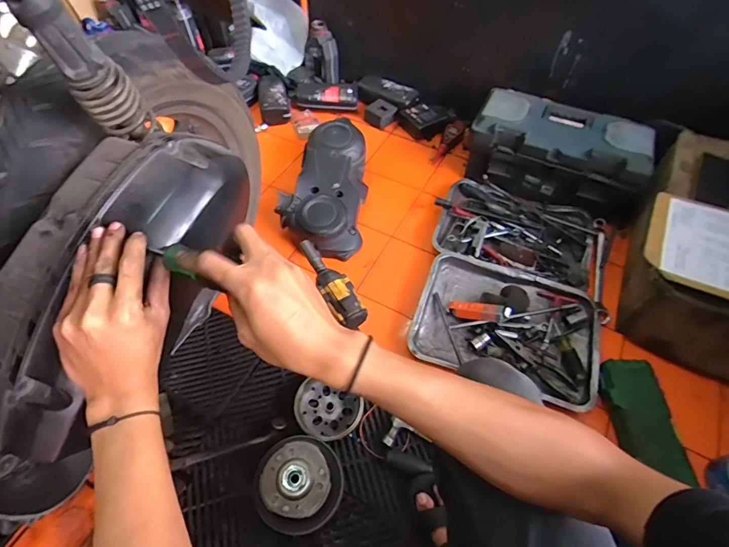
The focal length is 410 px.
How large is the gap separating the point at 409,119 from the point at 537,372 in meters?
0.851

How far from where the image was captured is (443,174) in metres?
1.214

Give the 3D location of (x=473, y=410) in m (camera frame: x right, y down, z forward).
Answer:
(0.090, 0.113, 0.337)

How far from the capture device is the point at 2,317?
374mm

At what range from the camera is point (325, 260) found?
1.032 meters

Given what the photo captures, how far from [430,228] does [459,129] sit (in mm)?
415

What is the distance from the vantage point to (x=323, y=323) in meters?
0.341

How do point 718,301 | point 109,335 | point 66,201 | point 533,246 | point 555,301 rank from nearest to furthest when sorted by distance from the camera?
point 109,335, point 66,201, point 718,301, point 555,301, point 533,246

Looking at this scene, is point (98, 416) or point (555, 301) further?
point (555, 301)

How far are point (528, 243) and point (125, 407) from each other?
944mm

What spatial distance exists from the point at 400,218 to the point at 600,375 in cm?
58.6

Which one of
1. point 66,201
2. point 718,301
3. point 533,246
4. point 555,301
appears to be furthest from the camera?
point 533,246

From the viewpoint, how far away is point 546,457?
32.6cm

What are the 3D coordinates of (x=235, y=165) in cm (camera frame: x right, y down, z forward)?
(-15.3, -12.8, 48.4)

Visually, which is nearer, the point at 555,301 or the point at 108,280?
the point at 108,280

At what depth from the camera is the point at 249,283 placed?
1.048 feet

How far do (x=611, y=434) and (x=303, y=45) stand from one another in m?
1.382

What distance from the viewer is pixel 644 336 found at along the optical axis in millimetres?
841

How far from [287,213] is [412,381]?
2.398 ft

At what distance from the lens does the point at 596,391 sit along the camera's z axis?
806 mm

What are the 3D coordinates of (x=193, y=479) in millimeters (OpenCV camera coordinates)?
(-319, 383, 758)

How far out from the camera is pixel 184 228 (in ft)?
1.332

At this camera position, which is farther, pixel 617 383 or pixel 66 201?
pixel 617 383
